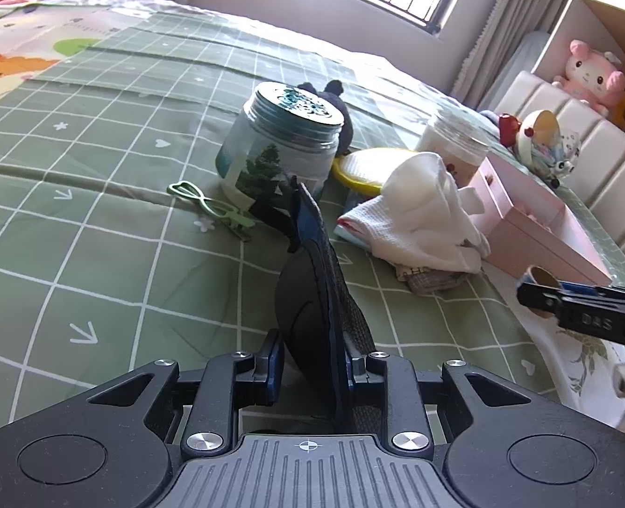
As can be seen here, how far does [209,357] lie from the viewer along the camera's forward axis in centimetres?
15.5

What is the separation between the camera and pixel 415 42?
1.863 metres

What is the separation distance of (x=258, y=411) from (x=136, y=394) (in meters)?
0.078

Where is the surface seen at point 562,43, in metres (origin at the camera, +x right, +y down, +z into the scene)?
(1.175, -0.988, 1.095)

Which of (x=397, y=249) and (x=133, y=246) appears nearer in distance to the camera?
(x=133, y=246)

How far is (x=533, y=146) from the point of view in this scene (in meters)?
0.844

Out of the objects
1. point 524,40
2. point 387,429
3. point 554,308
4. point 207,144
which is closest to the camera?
point 387,429

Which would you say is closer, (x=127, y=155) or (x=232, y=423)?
(x=232, y=423)

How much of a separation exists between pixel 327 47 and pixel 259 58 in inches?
20.80

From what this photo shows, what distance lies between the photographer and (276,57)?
64.0cm

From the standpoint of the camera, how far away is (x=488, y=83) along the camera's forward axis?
1863 mm

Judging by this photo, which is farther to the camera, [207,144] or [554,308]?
[207,144]

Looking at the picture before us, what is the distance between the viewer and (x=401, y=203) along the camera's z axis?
0.835 ft

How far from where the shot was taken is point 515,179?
0.453 metres

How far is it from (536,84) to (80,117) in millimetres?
1601

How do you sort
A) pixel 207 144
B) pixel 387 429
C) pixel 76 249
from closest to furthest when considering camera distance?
1. pixel 387 429
2. pixel 76 249
3. pixel 207 144

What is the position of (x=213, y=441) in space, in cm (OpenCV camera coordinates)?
(-2.0, 3.8, 6.1)

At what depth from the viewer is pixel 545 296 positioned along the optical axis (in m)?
0.206

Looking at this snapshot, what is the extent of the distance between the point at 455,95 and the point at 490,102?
0.248 metres

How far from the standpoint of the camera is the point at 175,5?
34.39 inches

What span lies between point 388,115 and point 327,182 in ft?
1.205

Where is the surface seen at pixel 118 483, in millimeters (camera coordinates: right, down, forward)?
(-34, 40, 44)

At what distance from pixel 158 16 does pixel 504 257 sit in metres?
0.894
